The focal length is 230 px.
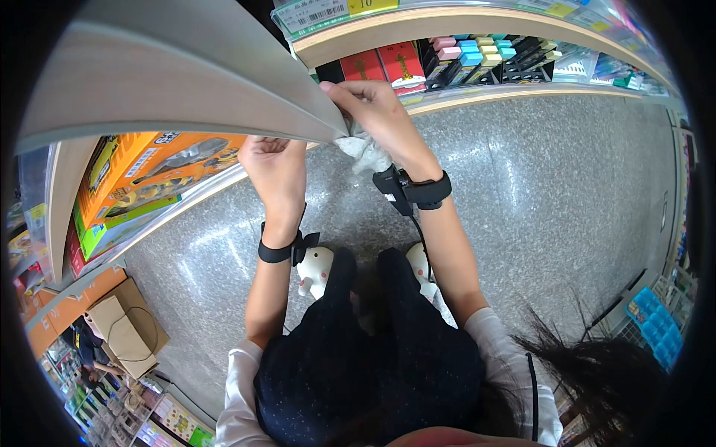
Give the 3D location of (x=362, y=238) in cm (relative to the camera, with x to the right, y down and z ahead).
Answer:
(1.4, 4.1, 53.0)

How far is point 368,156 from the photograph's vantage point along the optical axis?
256 mm

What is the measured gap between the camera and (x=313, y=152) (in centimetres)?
48.3

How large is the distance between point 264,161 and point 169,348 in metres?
1.34

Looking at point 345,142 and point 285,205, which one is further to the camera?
point 345,142

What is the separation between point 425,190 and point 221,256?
59.5 centimetres

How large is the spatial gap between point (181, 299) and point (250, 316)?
0.65m

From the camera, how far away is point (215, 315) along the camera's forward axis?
0.65 m

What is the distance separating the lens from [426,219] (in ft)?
0.90

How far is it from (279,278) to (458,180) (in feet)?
1.35

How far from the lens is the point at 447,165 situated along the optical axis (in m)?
0.46

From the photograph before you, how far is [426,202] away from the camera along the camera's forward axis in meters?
0.24

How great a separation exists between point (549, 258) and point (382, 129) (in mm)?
668

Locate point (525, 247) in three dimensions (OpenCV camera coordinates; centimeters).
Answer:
(46.7, 7.5, 50.0)

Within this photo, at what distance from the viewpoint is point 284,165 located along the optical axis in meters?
0.20

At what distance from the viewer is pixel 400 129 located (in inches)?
8.21

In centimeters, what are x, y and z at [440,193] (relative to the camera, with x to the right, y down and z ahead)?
(9.2, -2.9, 23.6)

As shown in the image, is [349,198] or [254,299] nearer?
[254,299]

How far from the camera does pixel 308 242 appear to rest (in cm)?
28.1

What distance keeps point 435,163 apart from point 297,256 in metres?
0.19

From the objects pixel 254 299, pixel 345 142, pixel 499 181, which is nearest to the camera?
pixel 345 142

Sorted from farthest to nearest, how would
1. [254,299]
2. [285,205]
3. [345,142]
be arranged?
[254,299]
[345,142]
[285,205]

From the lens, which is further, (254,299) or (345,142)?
(254,299)
